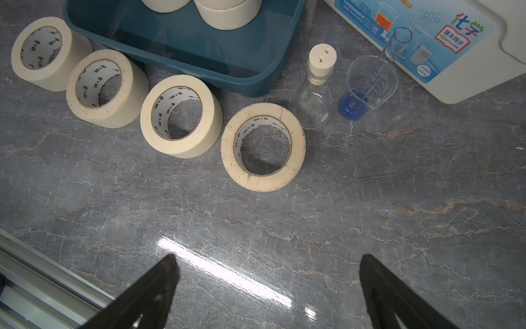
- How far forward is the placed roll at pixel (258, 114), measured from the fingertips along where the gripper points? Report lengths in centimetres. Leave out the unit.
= 19.9
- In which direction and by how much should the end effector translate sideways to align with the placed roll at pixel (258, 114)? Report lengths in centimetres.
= 1.5 to the left
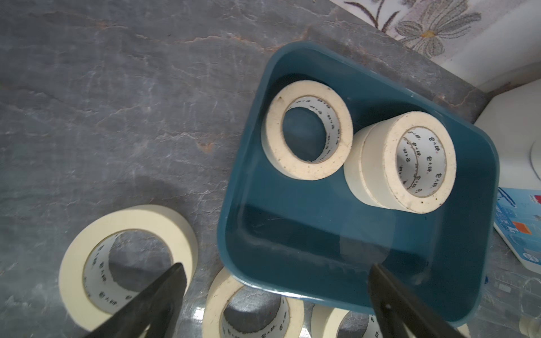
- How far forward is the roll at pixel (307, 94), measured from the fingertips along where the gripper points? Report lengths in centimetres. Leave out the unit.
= 18.2
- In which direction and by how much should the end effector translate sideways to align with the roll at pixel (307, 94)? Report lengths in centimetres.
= 4.0 to the right
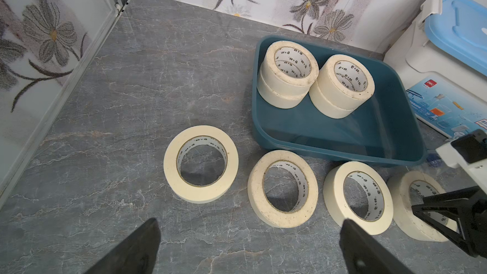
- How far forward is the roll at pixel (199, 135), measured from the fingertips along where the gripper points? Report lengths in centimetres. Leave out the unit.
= 21.0
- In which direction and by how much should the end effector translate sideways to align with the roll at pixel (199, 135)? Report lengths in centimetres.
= 8.1 to the left
